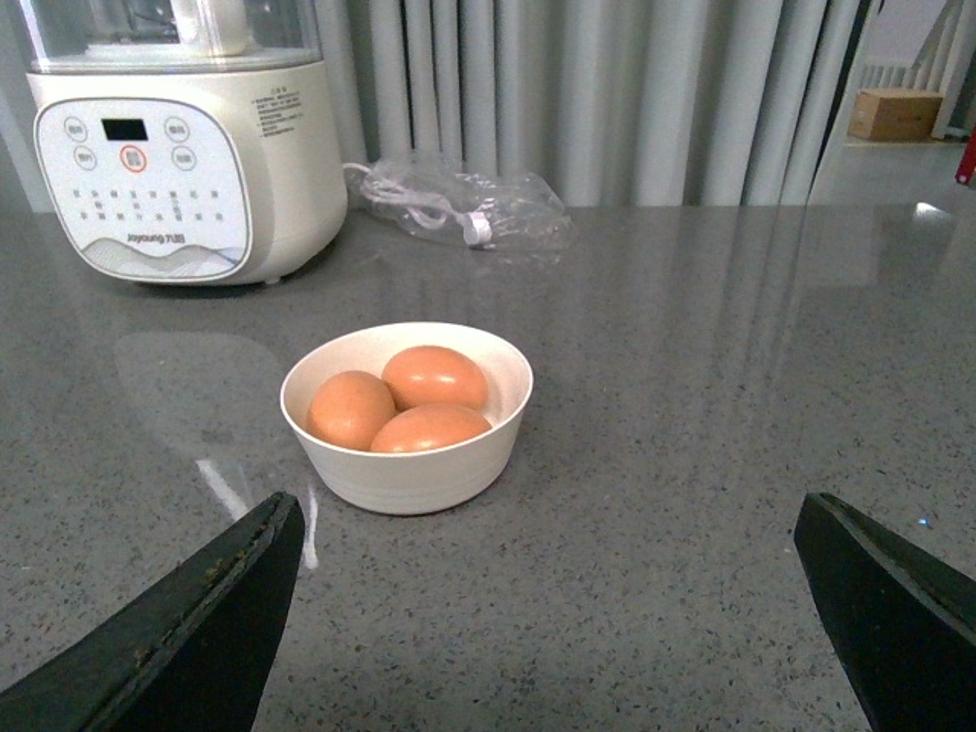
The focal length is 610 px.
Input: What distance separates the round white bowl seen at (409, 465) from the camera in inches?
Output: 9.7
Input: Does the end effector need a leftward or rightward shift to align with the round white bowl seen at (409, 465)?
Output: left
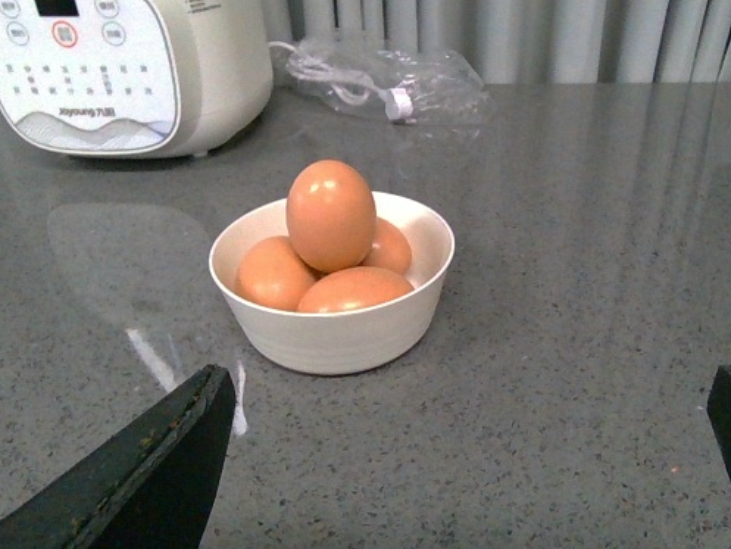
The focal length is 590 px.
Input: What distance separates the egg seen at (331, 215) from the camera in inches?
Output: 10.5
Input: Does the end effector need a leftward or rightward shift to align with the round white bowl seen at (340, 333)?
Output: left
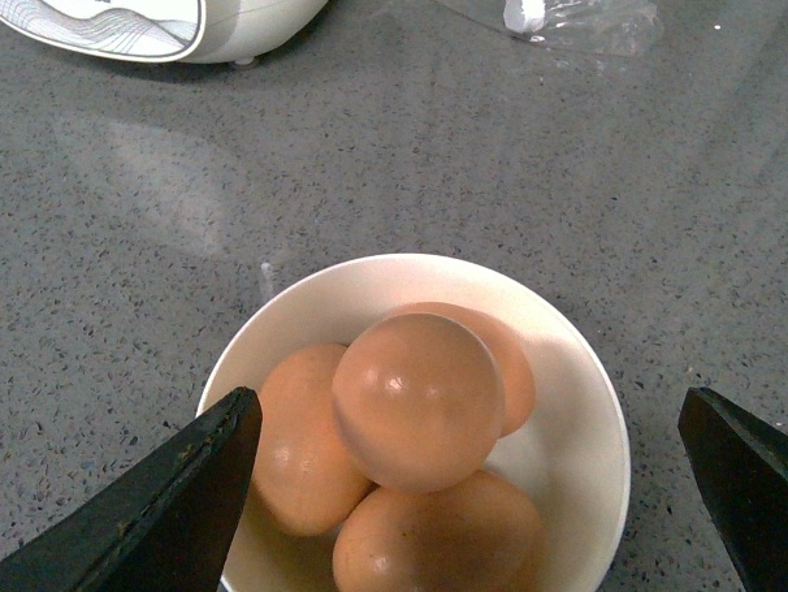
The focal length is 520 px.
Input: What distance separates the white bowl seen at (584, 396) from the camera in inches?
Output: 6.2
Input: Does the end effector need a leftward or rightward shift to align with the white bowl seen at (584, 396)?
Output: right
